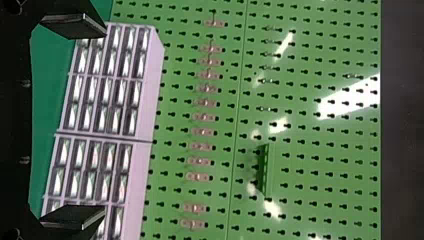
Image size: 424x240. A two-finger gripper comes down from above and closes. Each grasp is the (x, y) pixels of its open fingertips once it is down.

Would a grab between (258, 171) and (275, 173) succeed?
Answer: Yes

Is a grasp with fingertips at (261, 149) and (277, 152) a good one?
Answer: No

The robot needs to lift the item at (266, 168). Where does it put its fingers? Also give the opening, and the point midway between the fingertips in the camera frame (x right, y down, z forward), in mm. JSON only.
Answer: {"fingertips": [[257, 166], [277, 171]], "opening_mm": 67, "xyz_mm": [171, 148, 677]}

